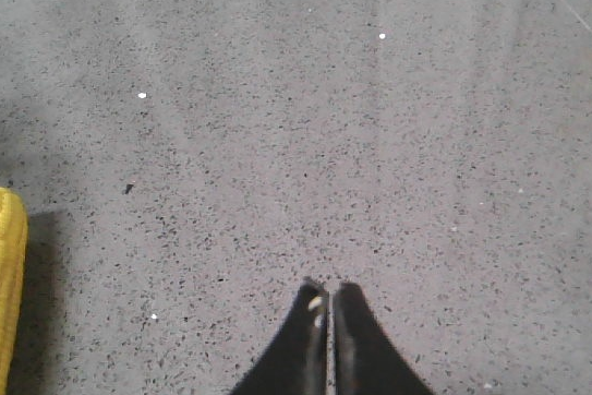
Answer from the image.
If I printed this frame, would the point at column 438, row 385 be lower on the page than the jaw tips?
Yes.
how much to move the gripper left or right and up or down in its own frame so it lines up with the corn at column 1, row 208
Go 16.8 centimetres left and 4.2 centimetres down.
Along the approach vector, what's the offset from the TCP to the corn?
Still 15.7 centimetres.
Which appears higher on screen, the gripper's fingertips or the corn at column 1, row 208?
The corn at column 1, row 208 is higher in the photo.
